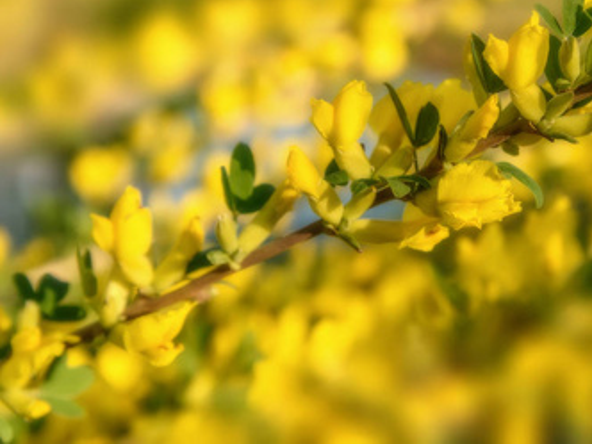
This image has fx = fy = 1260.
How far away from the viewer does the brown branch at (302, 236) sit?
approx. 31.0cm
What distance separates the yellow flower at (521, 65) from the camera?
approx. 30.2cm
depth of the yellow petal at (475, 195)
approx. 29.8cm
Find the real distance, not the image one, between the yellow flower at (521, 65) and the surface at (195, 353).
approx. 19.1cm
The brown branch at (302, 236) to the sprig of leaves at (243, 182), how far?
approx. 4.2cm
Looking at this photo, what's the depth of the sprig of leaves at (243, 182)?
approx. 34.5cm
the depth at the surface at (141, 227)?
approx. 33.3cm
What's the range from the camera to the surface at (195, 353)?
approx. 43.7cm
